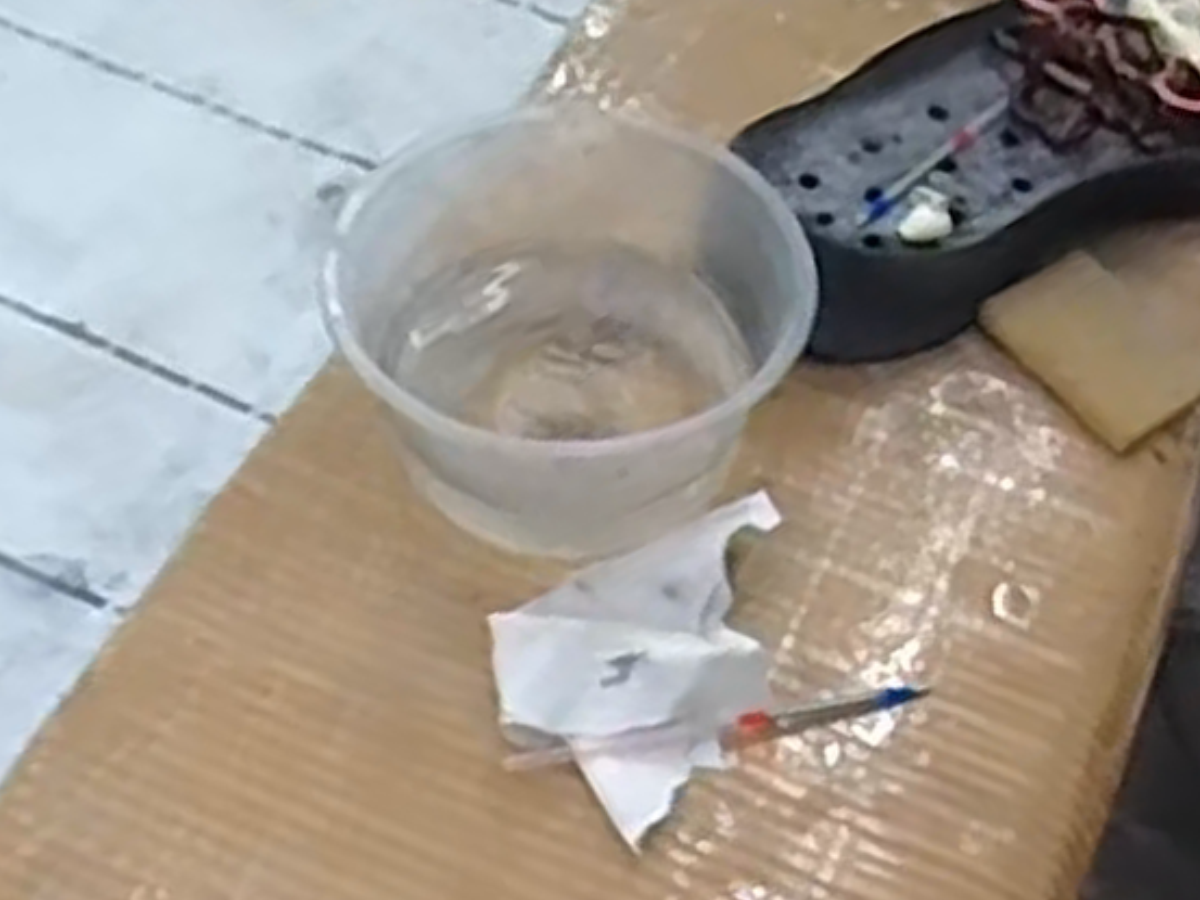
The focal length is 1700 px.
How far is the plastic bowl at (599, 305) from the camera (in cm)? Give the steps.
Endpoints: (322, 311), (816, 311)
Real span: about 14.9 cm
Span in the image = 816 - 322 = 494 px
Distance = focal length * real span / span in the image = 1700 * 14.9 / 494 = 51.3 cm
